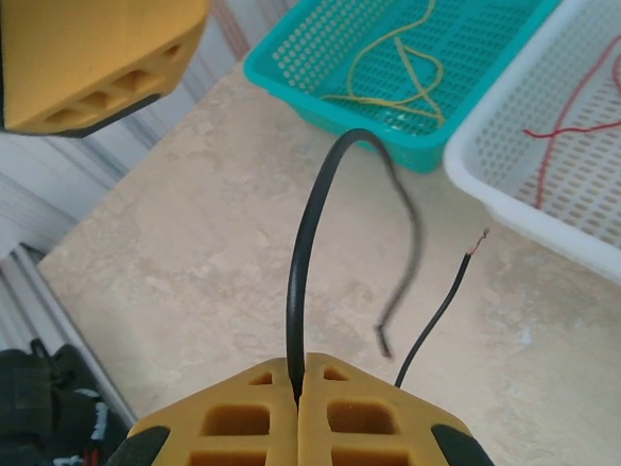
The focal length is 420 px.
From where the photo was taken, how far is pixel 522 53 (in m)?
0.36

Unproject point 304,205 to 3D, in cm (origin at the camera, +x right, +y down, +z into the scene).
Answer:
(-0.8, -3.2, 49.2)

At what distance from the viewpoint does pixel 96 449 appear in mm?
415

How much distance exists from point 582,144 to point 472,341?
0.741ft

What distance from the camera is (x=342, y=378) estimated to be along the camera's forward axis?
8.2 centimetres

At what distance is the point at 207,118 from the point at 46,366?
0.39 meters

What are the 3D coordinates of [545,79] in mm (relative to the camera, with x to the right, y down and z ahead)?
(218, -143, 390)

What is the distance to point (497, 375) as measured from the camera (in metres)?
0.36

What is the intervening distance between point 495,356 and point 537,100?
240 mm

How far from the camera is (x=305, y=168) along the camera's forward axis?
1.694 feet

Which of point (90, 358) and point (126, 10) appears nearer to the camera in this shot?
point (126, 10)

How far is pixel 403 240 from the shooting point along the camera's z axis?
0.44m

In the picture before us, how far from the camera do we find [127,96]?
0.10 metres

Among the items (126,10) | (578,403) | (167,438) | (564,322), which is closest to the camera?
(167,438)

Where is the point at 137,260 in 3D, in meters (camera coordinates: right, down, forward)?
(-0.223, 0.036, 0.530)

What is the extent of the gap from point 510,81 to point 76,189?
60.5 centimetres

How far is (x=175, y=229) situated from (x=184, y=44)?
471 millimetres

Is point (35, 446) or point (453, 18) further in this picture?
point (453, 18)

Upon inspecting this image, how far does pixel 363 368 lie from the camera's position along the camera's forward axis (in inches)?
15.39

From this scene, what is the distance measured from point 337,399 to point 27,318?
61.1 cm

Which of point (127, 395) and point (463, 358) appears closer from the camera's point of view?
point (463, 358)

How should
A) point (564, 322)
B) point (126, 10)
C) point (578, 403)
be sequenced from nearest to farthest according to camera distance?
point (126, 10)
point (578, 403)
point (564, 322)

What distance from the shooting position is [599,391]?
33.2cm
